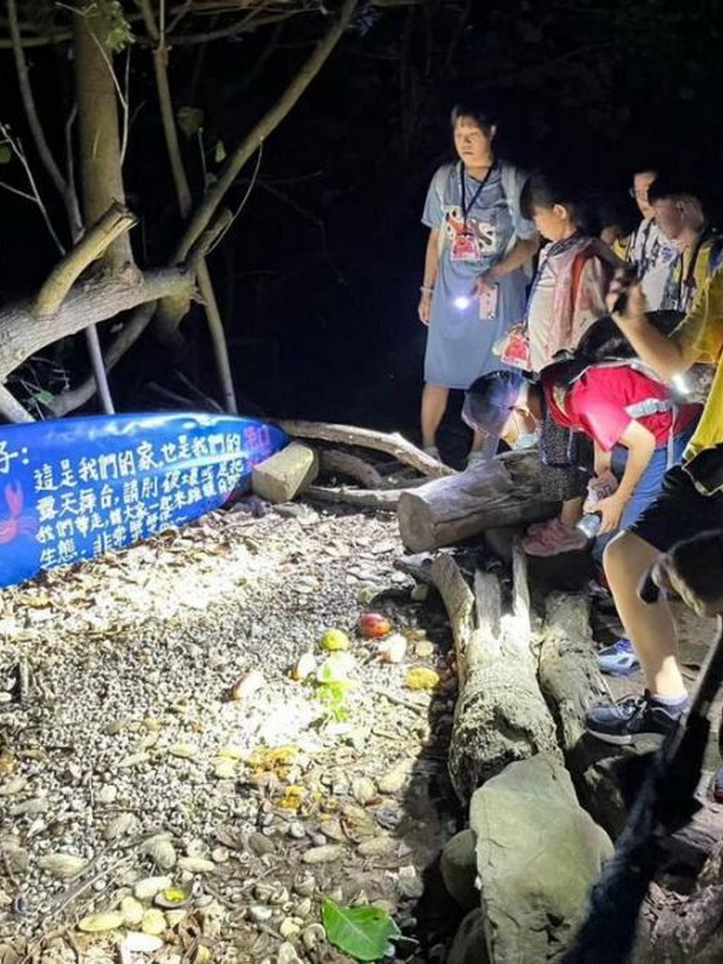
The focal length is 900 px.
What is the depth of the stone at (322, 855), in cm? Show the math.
Endpoints: (301, 858), (344, 851)
Actual span ≈ 15.9 cm
Span in the image = sqrt((344 - 301)^2 + (858 - 851)^2) = 44 px
Depth = focal length * actual span / span in the image = 900 * 15.9 / 44 = 325.2 cm
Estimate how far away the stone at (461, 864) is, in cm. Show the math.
Endpoints: (461, 830), (466, 910)
Actual span ≈ 27.5 cm
Span in the image = sqrt((466 - 461)^2 + (910 - 830)^2) = 80 px
Depth = focal length * actual span / span in the image = 900 * 27.5 / 80 = 309.4 cm
